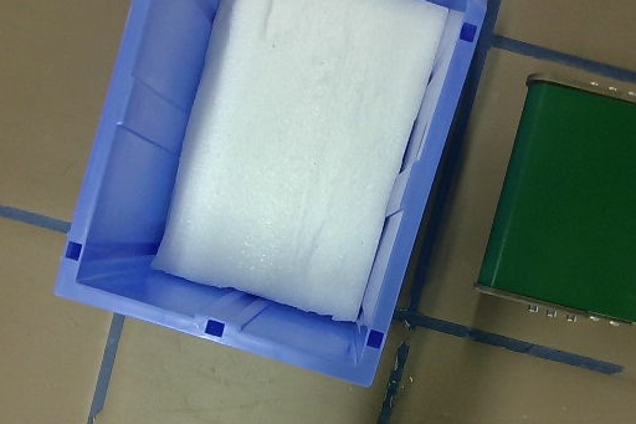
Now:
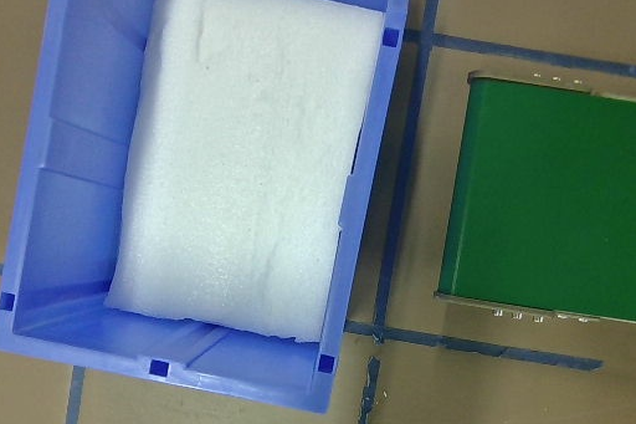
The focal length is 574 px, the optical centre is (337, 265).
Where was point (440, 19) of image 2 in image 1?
[500, 21]
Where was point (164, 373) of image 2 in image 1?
[219, 333]
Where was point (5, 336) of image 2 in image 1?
[69, 284]
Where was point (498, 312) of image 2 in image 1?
[534, 308]
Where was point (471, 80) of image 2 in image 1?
[530, 82]
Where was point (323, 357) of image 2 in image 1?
[372, 332]
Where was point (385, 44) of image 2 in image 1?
[462, 38]
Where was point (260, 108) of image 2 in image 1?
[320, 90]
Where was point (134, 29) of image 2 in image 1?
[208, 0]
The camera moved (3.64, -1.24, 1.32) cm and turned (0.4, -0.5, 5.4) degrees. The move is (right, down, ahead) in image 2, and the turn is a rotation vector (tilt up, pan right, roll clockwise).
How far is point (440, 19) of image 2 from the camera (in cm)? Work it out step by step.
In image 1: (500, 21)
Lens distortion: small
Without the rotation = (500, 21) rotated by (-0.4, 0.5, -5.4) degrees = (481, 11)
Disparity in x = 481 − 440 = 41 px
Pixels from centre = 481 − 337 = 144 px
Depth = (focal length × move right − pixels from centre × move ahead) / disparity = (574 × 3.64 − 144 × 1.32) / 41 = (2089.36 − 190.08) / 41 = 1899.28 / 41 = 46.3 cm
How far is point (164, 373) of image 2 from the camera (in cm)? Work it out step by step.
In image 1: (219, 333)
Lens distortion: small
Without the rotation = (219, 333) rotated by (-0.4, 0.5, -5.4) degrees = (231, 348)
Disparity in x = 231 − 164 = 67 px
Pixels from centre = 231 − 337 = -106 px
Depth = (focal length × move right − pixels from centre × move ahead) / disparity = (574 × 3.64 − (-106) × 1.32) / 67 = (2089.36 − (-139.92)) / 67 = 2229.28 / 67 = 33.3 cm
